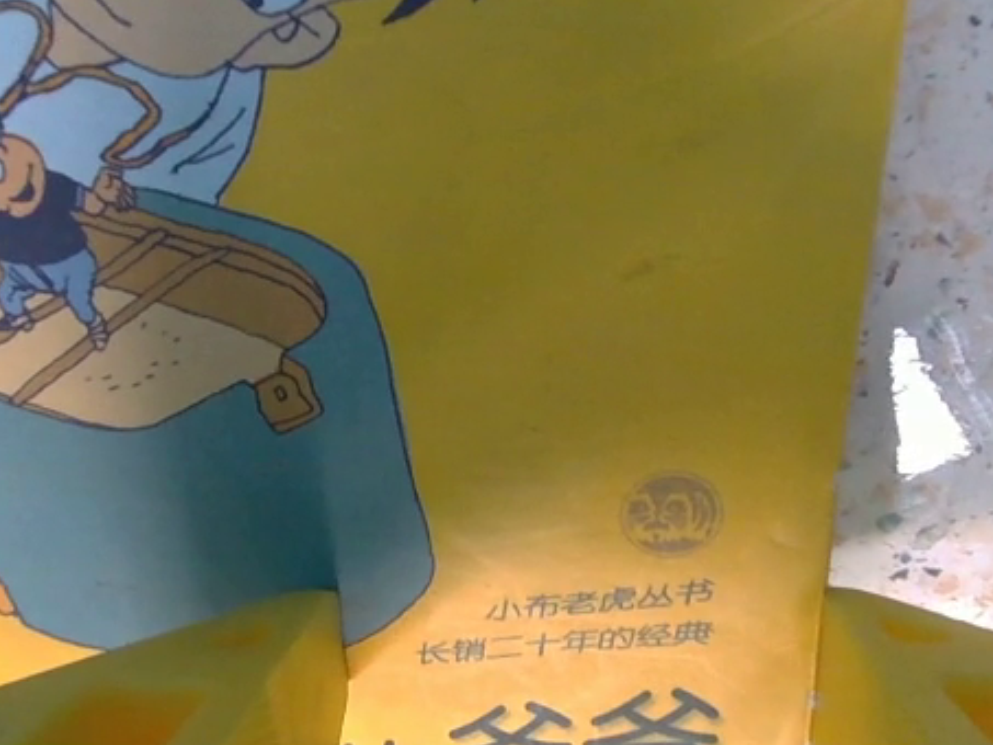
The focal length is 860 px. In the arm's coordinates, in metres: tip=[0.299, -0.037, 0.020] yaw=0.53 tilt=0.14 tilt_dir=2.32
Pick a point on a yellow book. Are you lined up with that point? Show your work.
Yellow book: pixel (286, 266)
Spot straight below the gripper: (568, 631)
Offset right in the picture ≈ -0.025 m
Offset up in the picture ≈ 0.042 m
Picture right, in the arm's axes = (cos(yaw), sin(yaw)) = (cos(0.53), sin(0.53)) = (0.863, 0.506)
Picture up, in the arm's axes = (-sin(yaw), cos(yaw)) = (-0.506, 0.863)
Move = offset right × picture right + offset up × picture up = -0.025 × (0.863, 0.506) + 0.042 × (-0.506, 0.863) = (-0.043, 0.024) m
New position = tip + move = (0.299, -0.037) + (-0.043, 0.024) = (0.256, -0.013) m
Distance to move = √((-0.043)² + 0.024²) = 0.049 m
Lined up (within 0.02 m)? 0.049 ≥ 0.02, so no
